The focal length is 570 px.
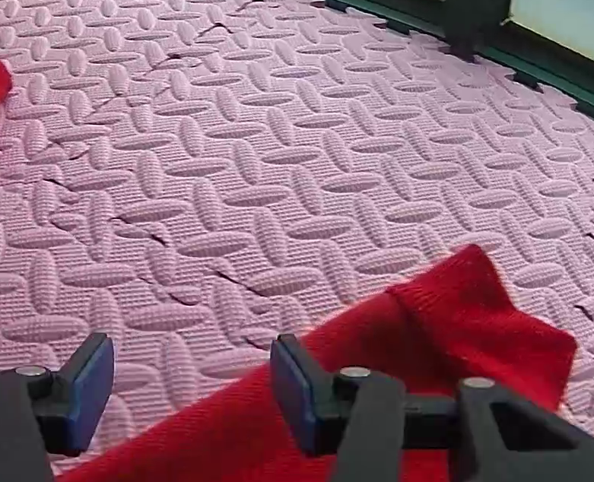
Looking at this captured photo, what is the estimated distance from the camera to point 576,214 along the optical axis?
30.5 cm

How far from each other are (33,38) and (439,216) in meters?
0.309

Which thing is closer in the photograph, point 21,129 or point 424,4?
point 21,129

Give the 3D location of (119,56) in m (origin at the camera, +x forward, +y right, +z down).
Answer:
(0.358, -0.119, -0.126)

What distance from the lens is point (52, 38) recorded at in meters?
0.366

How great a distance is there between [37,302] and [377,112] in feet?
0.746

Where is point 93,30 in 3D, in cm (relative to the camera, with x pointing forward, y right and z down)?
(37.7, -14.6, -15.6)

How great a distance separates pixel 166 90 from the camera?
1.110 feet

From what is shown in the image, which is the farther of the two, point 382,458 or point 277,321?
point 277,321

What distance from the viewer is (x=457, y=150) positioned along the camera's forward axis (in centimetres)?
32.8

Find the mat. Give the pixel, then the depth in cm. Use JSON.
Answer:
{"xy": [268, 109], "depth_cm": 33.4}

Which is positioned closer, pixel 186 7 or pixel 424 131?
pixel 424 131

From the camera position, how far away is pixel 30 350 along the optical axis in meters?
0.209

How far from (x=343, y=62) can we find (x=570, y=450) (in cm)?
34.4

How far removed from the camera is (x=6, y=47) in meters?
0.355

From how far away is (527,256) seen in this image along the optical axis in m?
0.279

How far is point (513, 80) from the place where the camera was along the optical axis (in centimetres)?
39.7

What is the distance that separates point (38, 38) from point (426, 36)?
0.302m
